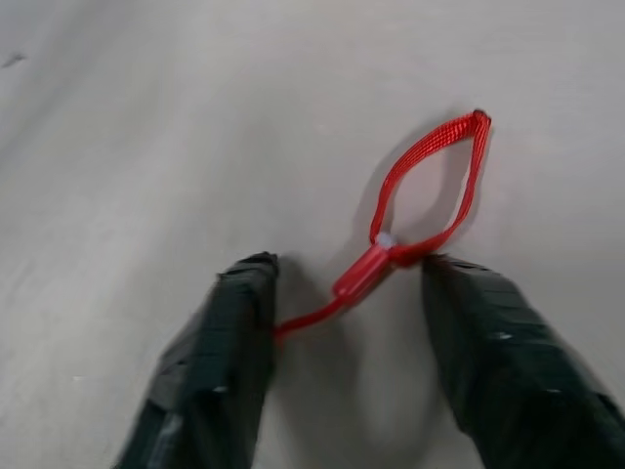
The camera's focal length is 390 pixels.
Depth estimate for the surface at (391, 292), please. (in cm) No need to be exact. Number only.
10
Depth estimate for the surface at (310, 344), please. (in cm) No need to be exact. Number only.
10
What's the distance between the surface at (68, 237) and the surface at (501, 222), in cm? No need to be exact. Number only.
14
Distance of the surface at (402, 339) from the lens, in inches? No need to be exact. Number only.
4
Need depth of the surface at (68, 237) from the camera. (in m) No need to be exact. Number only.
0.13
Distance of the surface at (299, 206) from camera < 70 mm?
No
